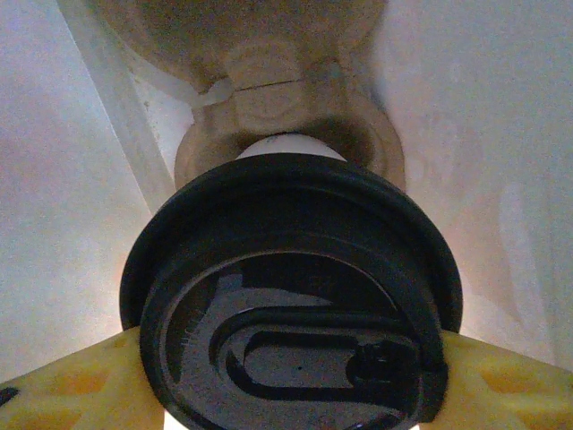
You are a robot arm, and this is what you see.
What's the z-distance of pixel [143, 412] from the camera, in inches? 3.1
Kindly provide the distance between pixel [37, 192] and the takeout coffee at [295, 270]. Give it in inches. 8.1
What is the depth value of the brown moulded carrier at [269, 99], in inches? 6.4
